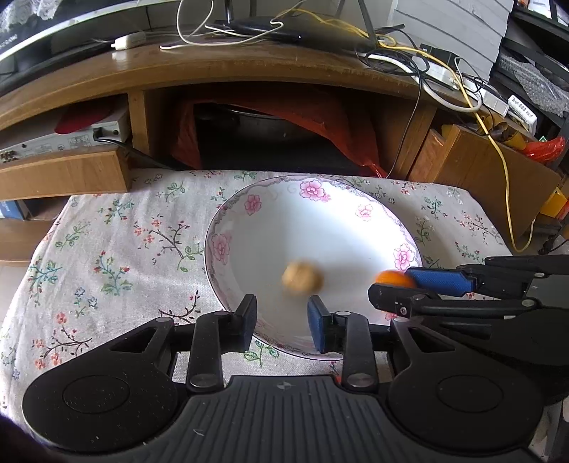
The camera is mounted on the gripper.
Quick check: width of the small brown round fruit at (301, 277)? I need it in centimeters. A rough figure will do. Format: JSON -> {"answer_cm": 4}
